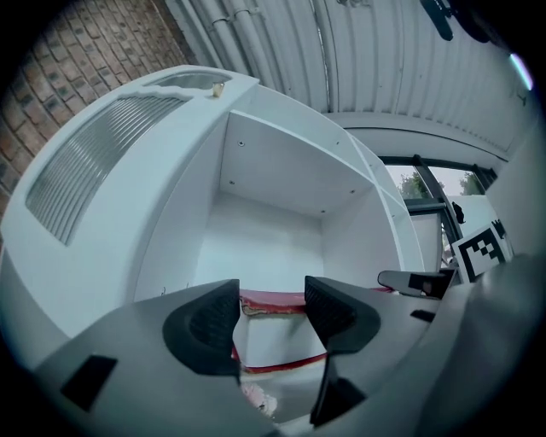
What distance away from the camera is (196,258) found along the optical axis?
281mm

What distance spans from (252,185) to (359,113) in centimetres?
172.5

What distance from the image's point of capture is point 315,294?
0.259ft

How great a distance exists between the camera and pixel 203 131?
0.124 m

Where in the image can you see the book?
(277, 301)

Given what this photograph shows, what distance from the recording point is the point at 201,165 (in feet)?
0.531

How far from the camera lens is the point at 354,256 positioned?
0.330 meters

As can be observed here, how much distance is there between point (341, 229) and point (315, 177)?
0.204 m

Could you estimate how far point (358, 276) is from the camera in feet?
0.980

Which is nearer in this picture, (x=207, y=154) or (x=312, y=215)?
(x=207, y=154)

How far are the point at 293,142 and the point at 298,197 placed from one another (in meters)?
0.188

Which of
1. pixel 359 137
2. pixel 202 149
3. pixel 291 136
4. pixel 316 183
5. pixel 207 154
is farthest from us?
pixel 359 137

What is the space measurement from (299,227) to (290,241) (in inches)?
2.67

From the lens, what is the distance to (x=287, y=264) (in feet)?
1.275

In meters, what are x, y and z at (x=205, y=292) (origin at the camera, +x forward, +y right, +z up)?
(0.060, -0.037, -0.041)

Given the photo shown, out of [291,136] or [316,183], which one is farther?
[316,183]

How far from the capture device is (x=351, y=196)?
370mm

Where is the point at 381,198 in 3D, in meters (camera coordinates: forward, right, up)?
(0.291, 0.298, 0.052)
